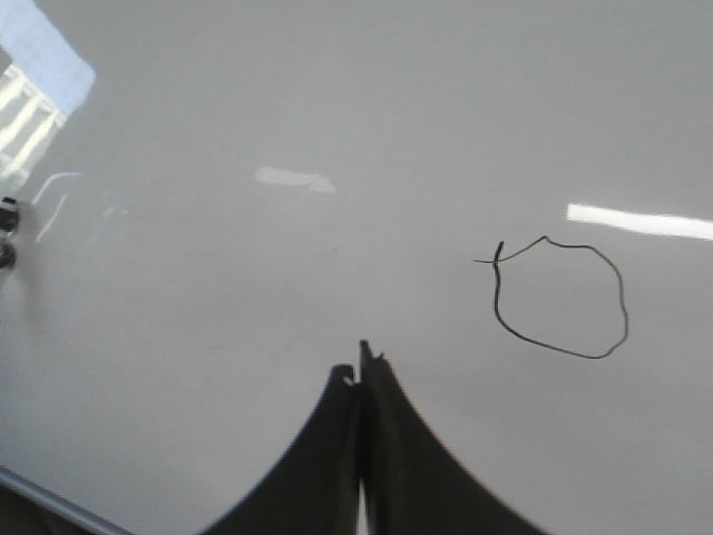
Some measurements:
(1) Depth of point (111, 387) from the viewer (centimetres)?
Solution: 53.5
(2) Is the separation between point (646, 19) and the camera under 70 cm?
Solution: Yes
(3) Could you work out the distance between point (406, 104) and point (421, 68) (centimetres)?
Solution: 2.8
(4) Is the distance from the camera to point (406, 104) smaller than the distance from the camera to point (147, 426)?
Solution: Yes
